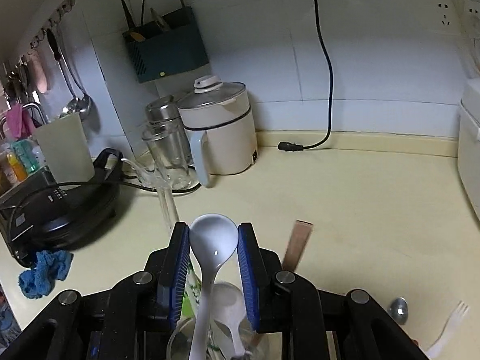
Would the beige appliance at 215,113 make it through a 5 inches-wide passage? Return a boolean.
False
how long the beige appliance at 215,113 is? I need it in inches. Digits only.
9.3
Depth to the beige appliance at 215,113, please. I need it in inches. Digits only.
20.1
